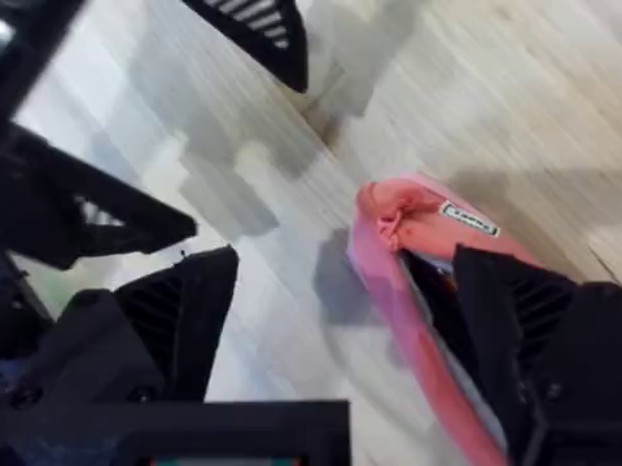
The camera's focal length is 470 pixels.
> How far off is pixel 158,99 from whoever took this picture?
Roughly 38.7 centimetres.
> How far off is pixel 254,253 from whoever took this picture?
Roughly 36.8 centimetres.
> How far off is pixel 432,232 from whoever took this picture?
Roughly 23.5 centimetres.
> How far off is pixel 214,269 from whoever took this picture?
Roughly 17.2 centimetres.
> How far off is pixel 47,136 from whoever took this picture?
Roughly 42.7 centimetres.
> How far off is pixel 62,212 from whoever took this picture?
Roughly 22.4 centimetres.
